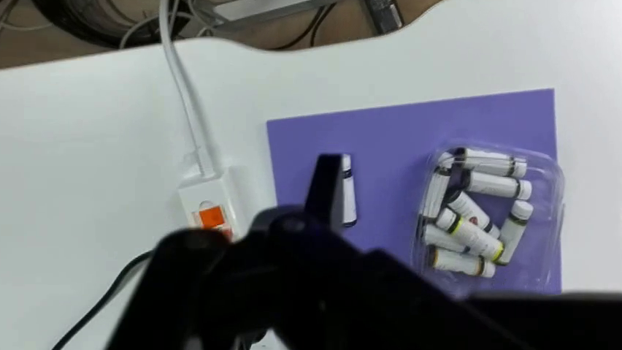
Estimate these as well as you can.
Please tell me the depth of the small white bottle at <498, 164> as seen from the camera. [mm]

590 millimeters

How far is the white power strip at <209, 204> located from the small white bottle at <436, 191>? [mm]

237 millimeters

